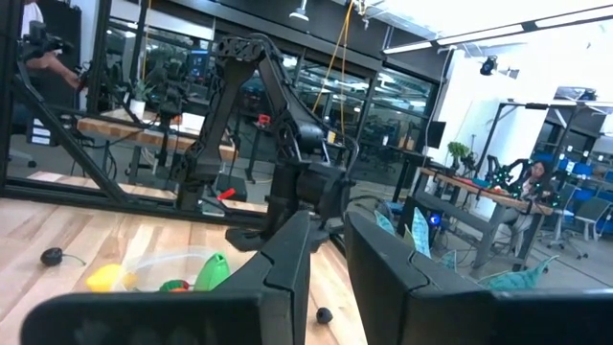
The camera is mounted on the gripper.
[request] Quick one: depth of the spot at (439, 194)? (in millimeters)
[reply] Around 3676 mm
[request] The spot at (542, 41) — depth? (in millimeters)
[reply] Around 3842 mm
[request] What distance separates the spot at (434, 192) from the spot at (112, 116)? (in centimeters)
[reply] Around 330.7 cm
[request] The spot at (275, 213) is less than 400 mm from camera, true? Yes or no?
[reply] No
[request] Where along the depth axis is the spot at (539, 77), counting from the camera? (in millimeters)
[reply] Around 3888 mm
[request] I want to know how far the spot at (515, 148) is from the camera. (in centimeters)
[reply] Around 378.1 cm
